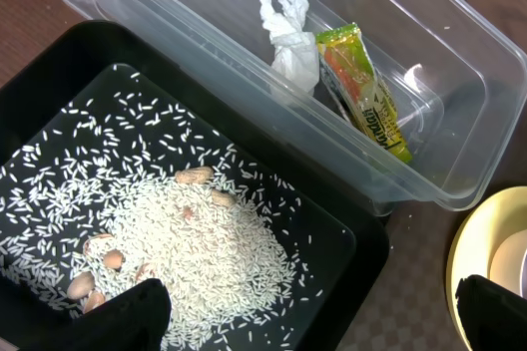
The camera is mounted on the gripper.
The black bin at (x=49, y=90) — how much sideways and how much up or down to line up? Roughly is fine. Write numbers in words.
Left one hundred seventy-eight millimetres / up thirty-one millimetres

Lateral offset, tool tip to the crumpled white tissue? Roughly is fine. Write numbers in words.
Left seventeen millimetres

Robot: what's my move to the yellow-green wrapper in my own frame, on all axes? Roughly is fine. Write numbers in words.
Right forty-six millimetres / up nineteen millimetres / forward two hundred thirteen millimetres

